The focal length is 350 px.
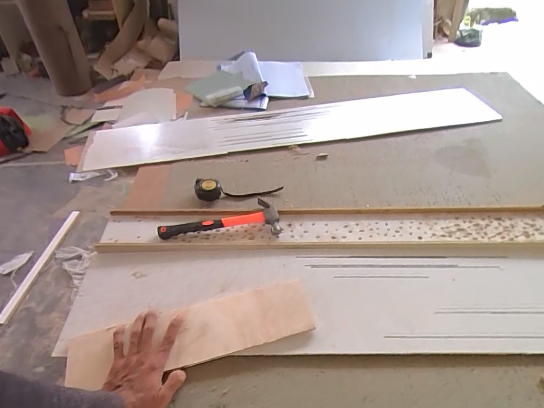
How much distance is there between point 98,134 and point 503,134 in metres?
1.190

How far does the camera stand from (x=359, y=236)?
0.763 meters

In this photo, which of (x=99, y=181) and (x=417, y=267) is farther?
(x=99, y=181)

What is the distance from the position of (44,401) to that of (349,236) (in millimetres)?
586

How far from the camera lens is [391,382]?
1.861 feet

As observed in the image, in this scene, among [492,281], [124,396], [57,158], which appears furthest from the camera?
[57,158]

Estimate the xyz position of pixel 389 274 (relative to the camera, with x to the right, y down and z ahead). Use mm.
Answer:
(229, 138, 695)

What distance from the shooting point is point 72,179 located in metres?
2.117

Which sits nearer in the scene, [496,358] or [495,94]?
[496,358]

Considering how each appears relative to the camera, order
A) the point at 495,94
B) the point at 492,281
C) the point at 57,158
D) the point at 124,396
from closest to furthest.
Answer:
the point at 124,396
the point at 492,281
the point at 495,94
the point at 57,158

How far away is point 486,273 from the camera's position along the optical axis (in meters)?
0.697

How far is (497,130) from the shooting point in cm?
106.3

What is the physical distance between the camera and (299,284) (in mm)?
671

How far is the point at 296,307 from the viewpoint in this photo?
634 mm

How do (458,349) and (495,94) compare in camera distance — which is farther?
(495,94)

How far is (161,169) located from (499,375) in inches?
33.79

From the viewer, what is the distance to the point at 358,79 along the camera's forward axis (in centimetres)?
127.0

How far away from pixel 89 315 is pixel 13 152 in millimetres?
2181

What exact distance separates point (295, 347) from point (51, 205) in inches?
73.59

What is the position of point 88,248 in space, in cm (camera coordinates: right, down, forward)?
(-90.3, 22.1, 169.4)

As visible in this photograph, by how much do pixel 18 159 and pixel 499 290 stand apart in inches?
104.20

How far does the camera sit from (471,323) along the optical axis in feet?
2.061

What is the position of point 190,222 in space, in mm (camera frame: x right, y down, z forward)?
(-182, 40, 777)
